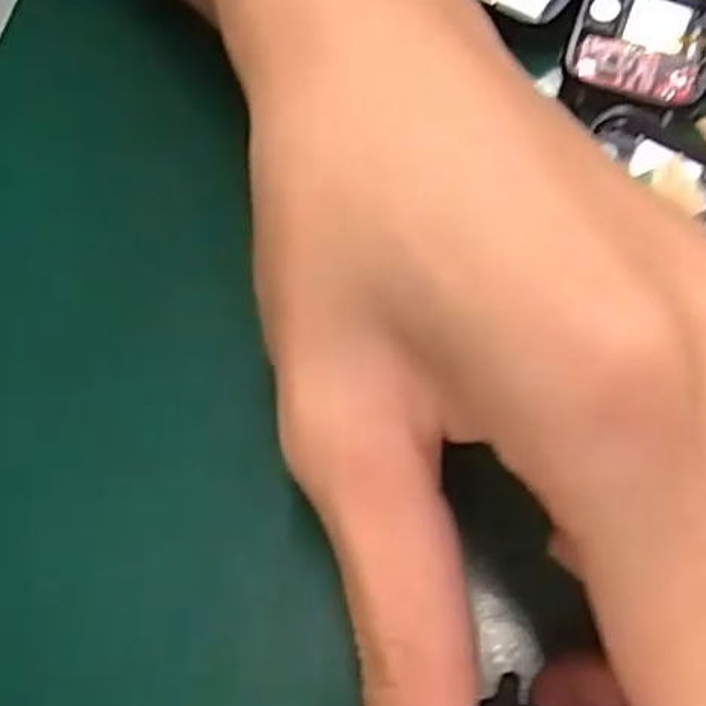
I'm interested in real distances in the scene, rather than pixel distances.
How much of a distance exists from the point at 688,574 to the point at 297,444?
0.06m

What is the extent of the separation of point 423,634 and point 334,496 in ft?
0.08

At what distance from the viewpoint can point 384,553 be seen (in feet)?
0.44

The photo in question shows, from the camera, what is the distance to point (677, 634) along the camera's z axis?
0.11m

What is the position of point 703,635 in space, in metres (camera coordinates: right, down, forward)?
(0.045, 0.036, 0.108)

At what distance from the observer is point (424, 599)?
13.3 centimetres

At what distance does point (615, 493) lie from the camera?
106 mm

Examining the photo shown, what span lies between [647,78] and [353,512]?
13.8 centimetres

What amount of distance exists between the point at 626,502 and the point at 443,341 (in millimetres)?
33

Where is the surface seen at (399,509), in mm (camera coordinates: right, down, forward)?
(8, 24, 135)

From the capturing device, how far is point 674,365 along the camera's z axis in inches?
3.98

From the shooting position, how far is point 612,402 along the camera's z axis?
101 mm

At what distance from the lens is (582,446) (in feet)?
0.34

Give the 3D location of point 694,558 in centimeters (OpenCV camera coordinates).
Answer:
(4.3, 2.6, 10.6)

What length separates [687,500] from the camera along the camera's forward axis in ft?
0.34

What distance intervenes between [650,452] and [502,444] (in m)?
0.02

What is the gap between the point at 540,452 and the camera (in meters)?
0.11
